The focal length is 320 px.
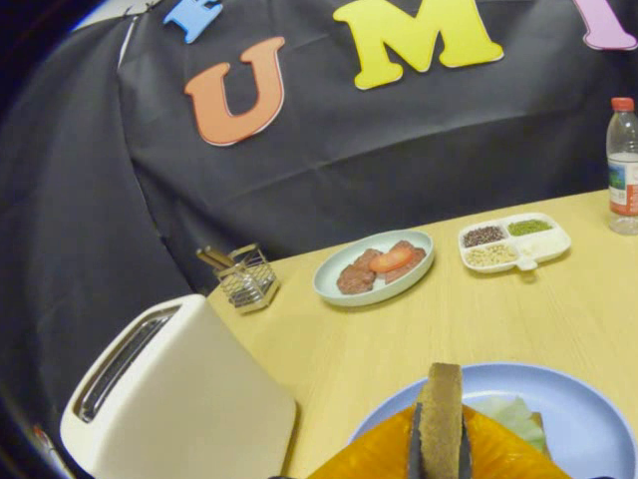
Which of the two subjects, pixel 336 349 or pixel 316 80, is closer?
pixel 336 349

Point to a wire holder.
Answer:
(243, 278)

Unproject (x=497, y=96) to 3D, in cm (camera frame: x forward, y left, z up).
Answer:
(59.0, -36.6, 39.7)

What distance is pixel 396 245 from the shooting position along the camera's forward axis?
0.548 metres

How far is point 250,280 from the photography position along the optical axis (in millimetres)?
566

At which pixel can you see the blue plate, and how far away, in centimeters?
[583,420], 12.5 centimeters

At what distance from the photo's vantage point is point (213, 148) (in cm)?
85.9

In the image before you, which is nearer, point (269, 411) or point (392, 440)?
point (392, 440)

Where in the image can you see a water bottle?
(626, 167)

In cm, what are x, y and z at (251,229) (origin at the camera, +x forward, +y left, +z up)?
(90.4, 19.6, 3.6)

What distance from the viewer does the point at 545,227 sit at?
41.2 cm

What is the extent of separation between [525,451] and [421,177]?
2.375 ft

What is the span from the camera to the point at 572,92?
1.657ft

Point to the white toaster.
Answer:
[179,411]

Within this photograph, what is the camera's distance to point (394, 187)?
75.5 centimetres

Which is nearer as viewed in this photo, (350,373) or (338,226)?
(350,373)

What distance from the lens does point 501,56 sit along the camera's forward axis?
0.550 meters

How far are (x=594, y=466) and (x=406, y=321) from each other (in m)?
0.285

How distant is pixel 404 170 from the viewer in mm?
732

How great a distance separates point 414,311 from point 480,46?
2.292 ft

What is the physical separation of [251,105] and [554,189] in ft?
2.717

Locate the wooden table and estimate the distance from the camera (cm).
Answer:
[623, 301], 21.1 cm
